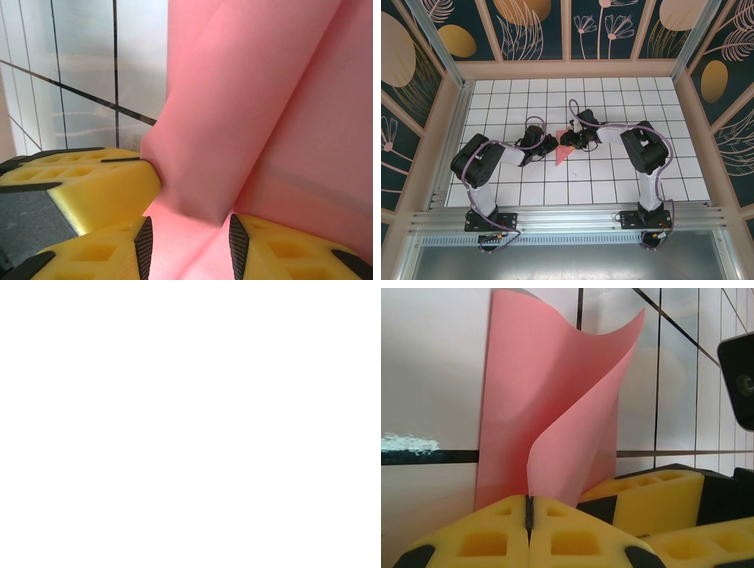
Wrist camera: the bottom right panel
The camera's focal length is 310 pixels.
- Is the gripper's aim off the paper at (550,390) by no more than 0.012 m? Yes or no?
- no
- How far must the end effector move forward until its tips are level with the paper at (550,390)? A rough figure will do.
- ~4 cm
